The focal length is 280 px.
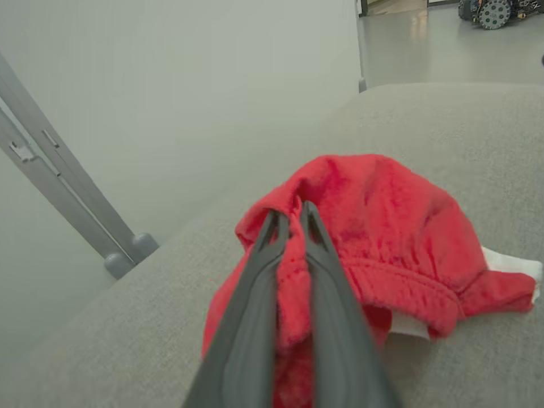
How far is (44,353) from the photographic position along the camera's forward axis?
27.3 cm

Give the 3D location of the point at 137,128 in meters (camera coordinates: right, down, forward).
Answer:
(-0.268, -0.152, 0.559)

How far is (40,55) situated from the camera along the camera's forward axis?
0.428 m

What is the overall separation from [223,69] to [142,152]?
0.888ft

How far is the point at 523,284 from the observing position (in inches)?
6.53

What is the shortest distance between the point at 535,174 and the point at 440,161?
9.2cm

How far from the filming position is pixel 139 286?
0.309 meters

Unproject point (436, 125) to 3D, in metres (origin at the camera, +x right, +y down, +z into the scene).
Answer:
(0.246, -0.118, 0.398)

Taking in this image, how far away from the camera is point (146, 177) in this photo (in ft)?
1.963

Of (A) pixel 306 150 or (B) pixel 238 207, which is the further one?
(A) pixel 306 150

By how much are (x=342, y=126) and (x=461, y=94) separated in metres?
0.213

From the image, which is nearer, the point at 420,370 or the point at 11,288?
the point at 420,370

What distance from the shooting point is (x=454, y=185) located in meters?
0.288

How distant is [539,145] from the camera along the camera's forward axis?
0.989ft

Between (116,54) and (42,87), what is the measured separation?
5.29 inches

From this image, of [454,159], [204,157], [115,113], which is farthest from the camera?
[204,157]

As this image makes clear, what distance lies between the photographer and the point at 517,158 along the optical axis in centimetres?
29.6

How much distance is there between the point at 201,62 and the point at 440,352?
0.652 m

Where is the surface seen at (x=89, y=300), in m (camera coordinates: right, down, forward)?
(-0.377, 0.199, 0.583)

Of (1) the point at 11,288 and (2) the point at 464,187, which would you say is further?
(1) the point at 11,288

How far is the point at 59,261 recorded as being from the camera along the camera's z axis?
20.81 inches

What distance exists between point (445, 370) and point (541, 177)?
0.235 m

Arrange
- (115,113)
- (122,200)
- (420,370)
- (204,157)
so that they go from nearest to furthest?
(420,370) < (115,113) < (122,200) < (204,157)
